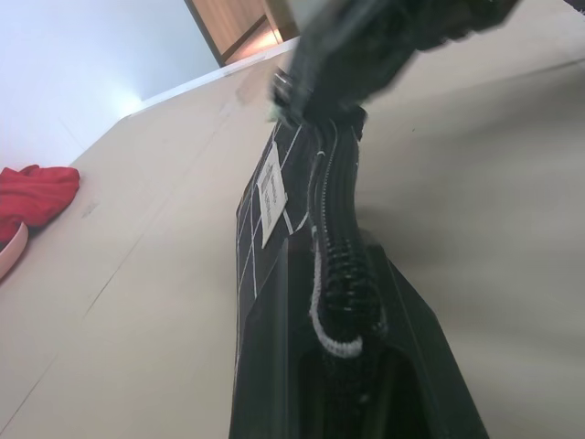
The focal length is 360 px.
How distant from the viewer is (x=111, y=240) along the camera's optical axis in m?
0.348

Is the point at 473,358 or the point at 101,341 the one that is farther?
the point at 101,341

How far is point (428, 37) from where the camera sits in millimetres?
102

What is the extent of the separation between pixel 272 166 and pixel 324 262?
105 millimetres

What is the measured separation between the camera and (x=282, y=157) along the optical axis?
0.517 feet

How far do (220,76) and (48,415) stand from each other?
651mm

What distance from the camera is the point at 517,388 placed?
0.384 feet

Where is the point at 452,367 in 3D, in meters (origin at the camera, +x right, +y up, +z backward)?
(0.028, -0.026, -0.061)

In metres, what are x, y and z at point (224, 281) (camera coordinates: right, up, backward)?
(-0.042, -0.041, -0.225)

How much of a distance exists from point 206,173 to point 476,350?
0.301m

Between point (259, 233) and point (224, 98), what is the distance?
1.532 ft

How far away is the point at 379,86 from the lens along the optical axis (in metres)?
0.103

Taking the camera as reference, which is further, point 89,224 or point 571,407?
point 89,224

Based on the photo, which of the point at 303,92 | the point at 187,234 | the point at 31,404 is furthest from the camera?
the point at 187,234

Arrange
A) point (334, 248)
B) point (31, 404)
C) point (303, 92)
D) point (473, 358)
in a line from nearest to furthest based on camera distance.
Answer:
1. point (334, 248)
2. point (303, 92)
3. point (473, 358)
4. point (31, 404)

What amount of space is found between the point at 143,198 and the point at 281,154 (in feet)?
0.937

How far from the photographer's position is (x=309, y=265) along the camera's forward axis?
2.74 inches

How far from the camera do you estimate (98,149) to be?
2.293 feet

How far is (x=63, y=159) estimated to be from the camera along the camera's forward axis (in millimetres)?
693

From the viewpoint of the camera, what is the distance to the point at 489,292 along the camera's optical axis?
0.147 meters

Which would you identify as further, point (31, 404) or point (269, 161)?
point (31, 404)

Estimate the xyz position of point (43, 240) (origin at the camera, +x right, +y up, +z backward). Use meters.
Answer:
(-0.304, -0.032, -0.438)
